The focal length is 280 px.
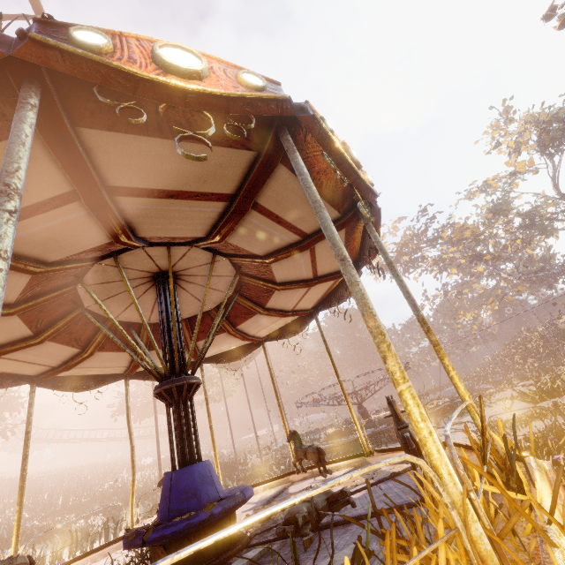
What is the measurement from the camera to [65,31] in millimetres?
1861

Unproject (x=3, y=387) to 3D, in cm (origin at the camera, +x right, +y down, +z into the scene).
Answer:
(-551, 207, 559)

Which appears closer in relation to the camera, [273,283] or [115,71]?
[115,71]

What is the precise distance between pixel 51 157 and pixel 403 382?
313 cm

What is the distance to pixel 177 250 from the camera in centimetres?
447

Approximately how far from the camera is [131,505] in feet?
20.2

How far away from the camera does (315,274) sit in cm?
549

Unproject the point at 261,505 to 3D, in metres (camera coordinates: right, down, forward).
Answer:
(-0.38, 4.09, 5.19)

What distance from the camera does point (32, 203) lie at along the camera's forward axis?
102 inches

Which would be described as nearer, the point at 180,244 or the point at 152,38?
the point at 152,38

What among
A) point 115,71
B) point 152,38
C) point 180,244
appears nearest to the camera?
point 115,71

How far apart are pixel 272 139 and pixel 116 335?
5236mm

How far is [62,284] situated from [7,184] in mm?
3384

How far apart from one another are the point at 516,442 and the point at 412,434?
1517 mm

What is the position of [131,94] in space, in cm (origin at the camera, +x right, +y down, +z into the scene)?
(-104, -130, 195)

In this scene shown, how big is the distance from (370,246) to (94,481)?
41.6 meters

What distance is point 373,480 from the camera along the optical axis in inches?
168

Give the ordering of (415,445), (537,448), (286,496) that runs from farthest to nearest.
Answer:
1. (537,448)
2. (286,496)
3. (415,445)

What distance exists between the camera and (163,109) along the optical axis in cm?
203

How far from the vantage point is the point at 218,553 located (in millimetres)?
3299

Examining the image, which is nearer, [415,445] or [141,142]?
[141,142]

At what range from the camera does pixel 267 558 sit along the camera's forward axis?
287cm

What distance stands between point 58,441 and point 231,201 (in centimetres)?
5705
